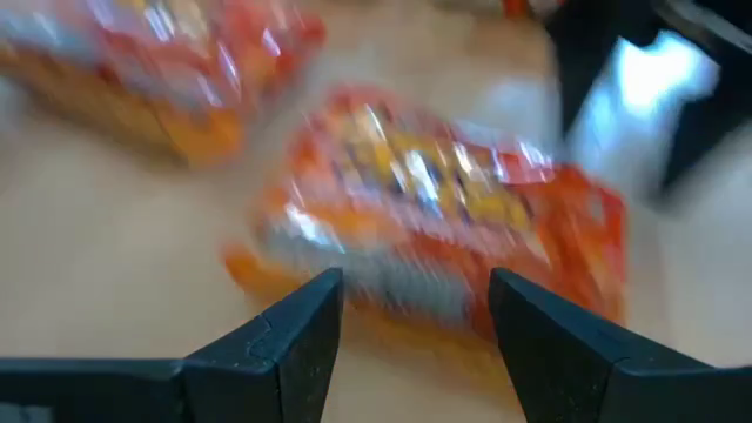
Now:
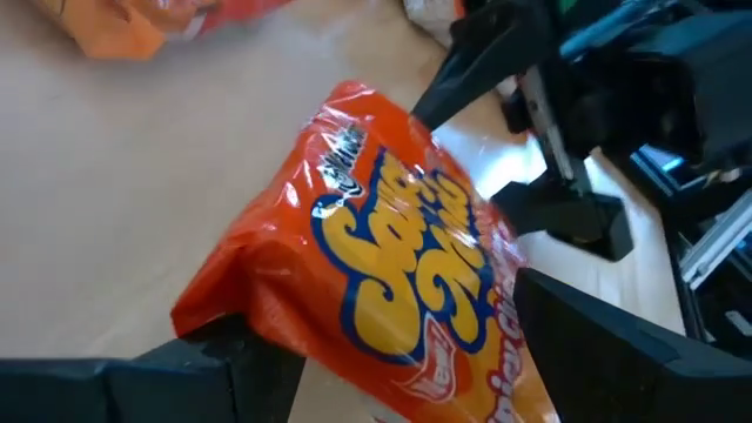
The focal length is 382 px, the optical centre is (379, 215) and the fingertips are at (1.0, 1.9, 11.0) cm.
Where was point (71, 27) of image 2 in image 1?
[179, 146]
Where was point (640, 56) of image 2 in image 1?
out of view
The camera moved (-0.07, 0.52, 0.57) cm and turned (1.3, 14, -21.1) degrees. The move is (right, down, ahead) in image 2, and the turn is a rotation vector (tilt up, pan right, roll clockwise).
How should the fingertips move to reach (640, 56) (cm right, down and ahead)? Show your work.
Same point in image 1: out of view, so can't triangulate
Depth by eye: about 16.5 cm
Right of the camera: about 11.5 cm
Down from the camera: about -7.0 cm
From the fingertips = (right, down, depth) - fingertips = (11.5, -7.0, 16.5) - (1.0, 1.9, 11.0) = (10.5, -8.9, 5.5) cm
Would closing now pinch that exact spot? no
